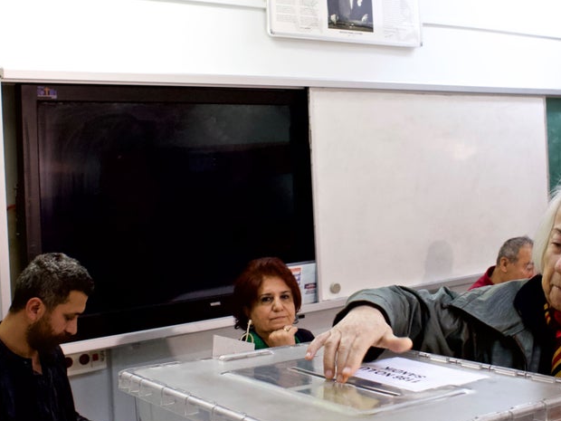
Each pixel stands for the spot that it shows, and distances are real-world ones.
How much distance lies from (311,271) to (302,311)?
0.21 m

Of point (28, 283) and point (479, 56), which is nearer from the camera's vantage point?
point (28, 283)

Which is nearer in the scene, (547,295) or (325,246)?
(547,295)

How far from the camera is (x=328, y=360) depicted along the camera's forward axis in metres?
1.18

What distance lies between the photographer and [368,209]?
4.16 m

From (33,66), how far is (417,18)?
2.15 metres

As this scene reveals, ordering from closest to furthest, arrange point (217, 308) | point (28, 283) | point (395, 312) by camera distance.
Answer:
1. point (395, 312)
2. point (28, 283)
3. point (217, 308)

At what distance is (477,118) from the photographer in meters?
4.63

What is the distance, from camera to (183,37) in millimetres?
3685

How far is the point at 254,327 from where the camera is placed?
3.32 meters

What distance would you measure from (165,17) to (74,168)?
2.77 feet

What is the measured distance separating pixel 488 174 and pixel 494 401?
382cm

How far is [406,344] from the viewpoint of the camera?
127 centimetres

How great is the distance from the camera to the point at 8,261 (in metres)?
3.14

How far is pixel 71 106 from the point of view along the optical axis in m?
3.28

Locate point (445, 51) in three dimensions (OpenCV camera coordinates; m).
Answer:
(0.98, -0.95, 4.59)

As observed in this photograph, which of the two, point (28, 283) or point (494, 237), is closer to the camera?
point (28, 283)

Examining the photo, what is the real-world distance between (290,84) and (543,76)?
210 cm

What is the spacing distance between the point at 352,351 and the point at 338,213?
113 inches

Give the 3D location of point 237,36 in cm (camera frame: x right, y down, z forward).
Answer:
(-20, -84, 383)

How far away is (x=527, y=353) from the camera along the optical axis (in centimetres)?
147

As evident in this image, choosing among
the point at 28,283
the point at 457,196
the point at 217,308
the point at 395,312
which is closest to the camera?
the point at 395,312

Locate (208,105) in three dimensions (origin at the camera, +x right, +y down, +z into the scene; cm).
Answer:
(-32, -48, 365)
